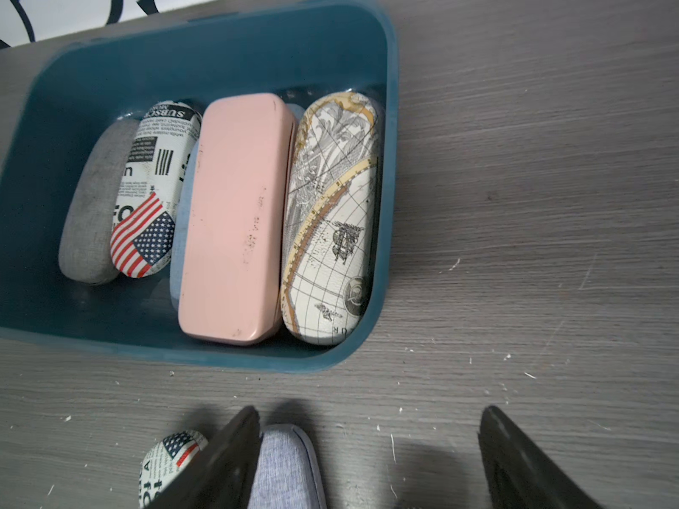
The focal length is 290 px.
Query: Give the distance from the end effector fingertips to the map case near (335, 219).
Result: ~0.111 m
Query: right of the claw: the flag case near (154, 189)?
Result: no
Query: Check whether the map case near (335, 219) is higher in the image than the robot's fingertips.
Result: yes
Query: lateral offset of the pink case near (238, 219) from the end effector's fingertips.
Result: 0.095 m left
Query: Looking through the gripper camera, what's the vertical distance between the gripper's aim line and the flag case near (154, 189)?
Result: 0.025 m up
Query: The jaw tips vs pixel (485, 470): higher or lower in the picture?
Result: higher
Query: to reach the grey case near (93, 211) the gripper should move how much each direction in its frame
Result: 0.261 m left, 0.006 m up, 0.187 m forward
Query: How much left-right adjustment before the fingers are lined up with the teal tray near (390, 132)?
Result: 0.008 m right
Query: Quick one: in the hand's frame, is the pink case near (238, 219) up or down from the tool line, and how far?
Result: 0.022 m up
